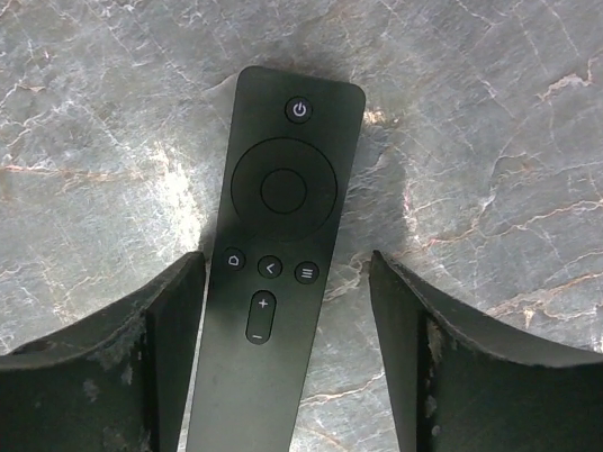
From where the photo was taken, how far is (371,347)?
0.164m

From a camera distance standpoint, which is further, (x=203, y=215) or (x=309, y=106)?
(x=203, y=215)

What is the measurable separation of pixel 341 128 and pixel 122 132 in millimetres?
72

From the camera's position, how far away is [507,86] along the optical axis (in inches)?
5.32

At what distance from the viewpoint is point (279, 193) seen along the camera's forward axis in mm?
133

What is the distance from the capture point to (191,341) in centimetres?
13.5

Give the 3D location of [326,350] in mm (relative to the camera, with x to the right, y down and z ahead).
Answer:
(9, 46, 164)

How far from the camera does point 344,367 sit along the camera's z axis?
0.546 ft

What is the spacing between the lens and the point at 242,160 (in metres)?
0.131

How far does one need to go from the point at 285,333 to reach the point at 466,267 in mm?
66

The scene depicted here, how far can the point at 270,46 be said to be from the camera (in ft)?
0.436

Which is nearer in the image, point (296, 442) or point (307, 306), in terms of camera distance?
point (307, 306)

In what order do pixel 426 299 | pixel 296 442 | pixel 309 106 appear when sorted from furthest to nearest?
pixel 296 442, pixel 309 106, pixel 426 299

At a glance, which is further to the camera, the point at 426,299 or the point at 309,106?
the point at 309,106

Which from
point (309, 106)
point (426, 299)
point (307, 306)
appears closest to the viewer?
point (426, 299)

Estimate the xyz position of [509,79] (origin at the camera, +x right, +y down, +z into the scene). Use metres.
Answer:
(0.064, -0.045, 0.135)

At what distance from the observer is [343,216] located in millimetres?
149

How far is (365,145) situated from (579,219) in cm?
7.7

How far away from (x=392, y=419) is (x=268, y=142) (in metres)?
0.118

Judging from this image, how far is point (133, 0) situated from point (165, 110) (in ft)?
0.111

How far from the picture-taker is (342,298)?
0.518 ft

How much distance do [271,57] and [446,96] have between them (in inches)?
2.19

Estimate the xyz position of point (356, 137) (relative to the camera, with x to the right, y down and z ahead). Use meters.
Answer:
(0.016, -0.026, 0.129)
